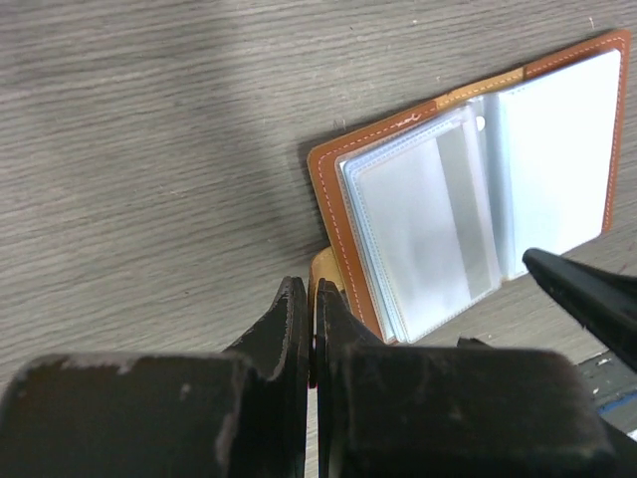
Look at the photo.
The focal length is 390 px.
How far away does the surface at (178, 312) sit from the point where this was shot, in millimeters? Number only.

156

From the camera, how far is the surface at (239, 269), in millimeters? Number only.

158

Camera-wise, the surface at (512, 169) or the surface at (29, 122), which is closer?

surface at (29, 122)

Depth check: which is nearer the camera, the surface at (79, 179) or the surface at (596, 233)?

surface at (79, 179)

